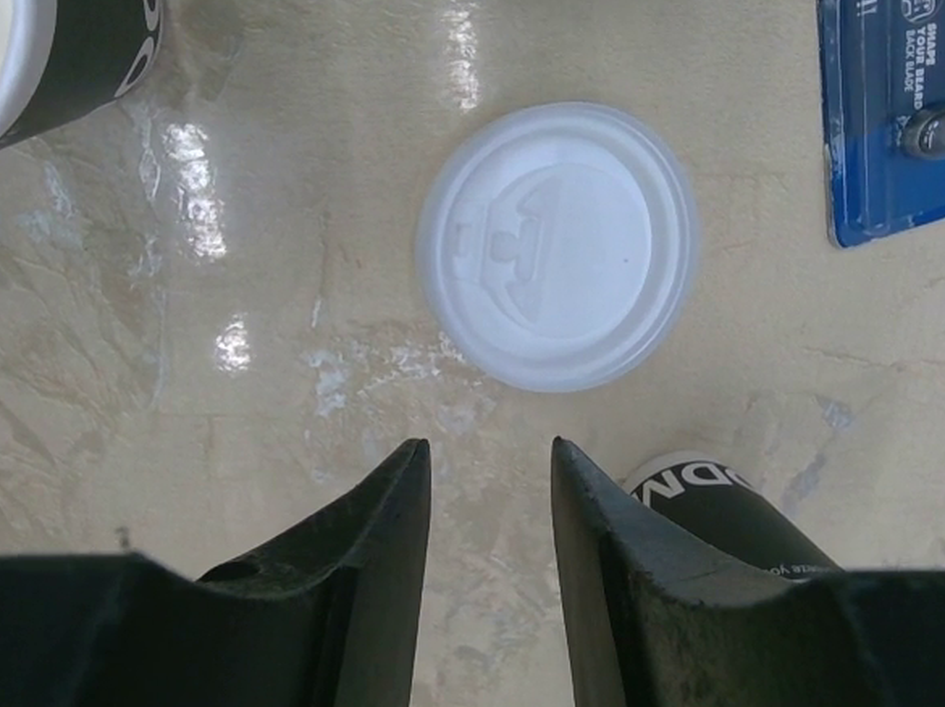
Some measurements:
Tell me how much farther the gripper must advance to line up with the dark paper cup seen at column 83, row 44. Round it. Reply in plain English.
The gripper's remaining advance to be level with the dark paper cup seen at column 83, row 44 is 0.05 meters.
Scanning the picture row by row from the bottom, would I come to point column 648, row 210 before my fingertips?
No.
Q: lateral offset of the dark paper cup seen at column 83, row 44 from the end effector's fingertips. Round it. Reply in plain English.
The sideways correction needed to align the end effector with the dark paper cup seen at column 83, row 44 is 0.08 meters to the left.
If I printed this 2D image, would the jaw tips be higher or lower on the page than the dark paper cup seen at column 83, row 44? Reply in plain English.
The jaw tips are lower in the 2D image.
